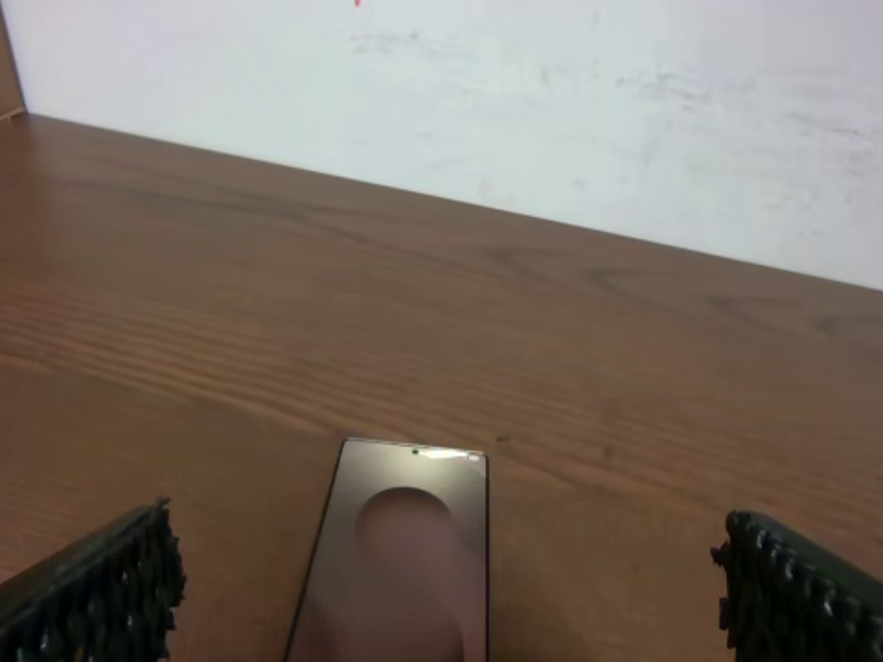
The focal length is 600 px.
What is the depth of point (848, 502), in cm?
34.4
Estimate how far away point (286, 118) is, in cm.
59.0
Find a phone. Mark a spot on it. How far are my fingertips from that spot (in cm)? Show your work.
Where the fingertips would meet: pixel (460, 543), depth ≈ 9.5 cm
Phone: pixel (394, 604), depth ≈ 25.0 cm
Forward = object depth - fingertip depth = 25.0 - 9.5 = 15.5 cm
Right of the fingertips ≈ -2.9 cm
Down from the fingertips ≈ 8.0 cm
Total distance = √(forward² + right² + down²) = √(15.5² + (-2.9)² + 8.0²) = 17.7 cm
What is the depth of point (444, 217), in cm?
57.4
